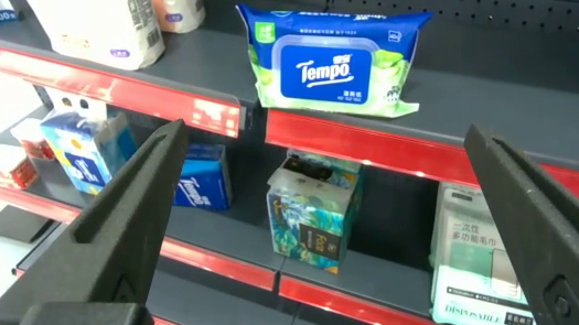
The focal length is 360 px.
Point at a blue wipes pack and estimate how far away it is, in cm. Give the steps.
Position in the image: (329, 56)
Opposite edges: (250, 58), (409, 65)
Span in pixels = sqrt((409 - 250)^2 + (65 - 58)^2) = 159 px
Real span: about 17.2 cm
Depth = focal length * real span / span in pixels = 360 * 17.2 / 159 = 38.9 cm
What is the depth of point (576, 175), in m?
0.35
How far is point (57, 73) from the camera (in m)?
0.50
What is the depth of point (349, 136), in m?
0.40
